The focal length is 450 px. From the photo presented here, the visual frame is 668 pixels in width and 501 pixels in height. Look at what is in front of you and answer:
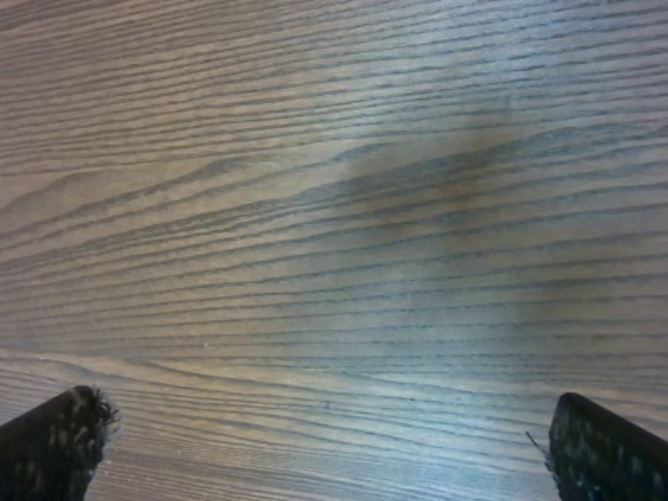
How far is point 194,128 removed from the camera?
9.07 inches

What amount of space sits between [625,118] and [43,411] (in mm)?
209

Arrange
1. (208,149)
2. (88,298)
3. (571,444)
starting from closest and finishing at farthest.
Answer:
(571,444), (208,149), (88,298)

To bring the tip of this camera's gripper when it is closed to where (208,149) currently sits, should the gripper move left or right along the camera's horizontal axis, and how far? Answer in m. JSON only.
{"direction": "left", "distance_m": 0.065}

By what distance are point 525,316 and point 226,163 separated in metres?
0.164

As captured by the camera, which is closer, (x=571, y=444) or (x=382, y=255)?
(x=571, y=444)

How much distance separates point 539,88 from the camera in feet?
0.598

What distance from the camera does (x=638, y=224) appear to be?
186mm

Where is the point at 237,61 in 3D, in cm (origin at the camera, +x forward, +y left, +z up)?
(21.5, 4.6, 9.0)

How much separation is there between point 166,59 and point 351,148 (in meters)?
0.105

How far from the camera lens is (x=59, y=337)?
30.0 cm

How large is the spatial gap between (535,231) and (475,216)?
26mm

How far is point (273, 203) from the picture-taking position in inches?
9.04

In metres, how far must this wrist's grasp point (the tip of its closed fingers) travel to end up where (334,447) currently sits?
0.183

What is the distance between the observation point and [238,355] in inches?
10.31

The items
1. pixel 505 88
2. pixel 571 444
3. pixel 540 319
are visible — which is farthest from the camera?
pixel 540 319

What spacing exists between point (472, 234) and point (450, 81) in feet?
0.222

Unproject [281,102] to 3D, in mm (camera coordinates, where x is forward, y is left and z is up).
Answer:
(214, 25, 70)

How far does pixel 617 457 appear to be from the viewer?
75 millimetres

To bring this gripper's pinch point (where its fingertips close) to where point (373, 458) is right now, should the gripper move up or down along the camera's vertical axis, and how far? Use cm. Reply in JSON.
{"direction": "down", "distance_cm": 8.3}

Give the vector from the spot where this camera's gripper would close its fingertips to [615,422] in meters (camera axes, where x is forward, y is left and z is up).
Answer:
(-0.016, -0.050, 0.004)

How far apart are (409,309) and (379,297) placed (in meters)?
0.016

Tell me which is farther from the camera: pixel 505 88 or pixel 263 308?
pixel 263 308

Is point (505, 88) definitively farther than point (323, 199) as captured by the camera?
No

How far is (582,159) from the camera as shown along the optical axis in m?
0.185

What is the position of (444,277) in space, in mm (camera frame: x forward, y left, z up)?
(215, -53, -13)

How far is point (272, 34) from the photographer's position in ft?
0.678
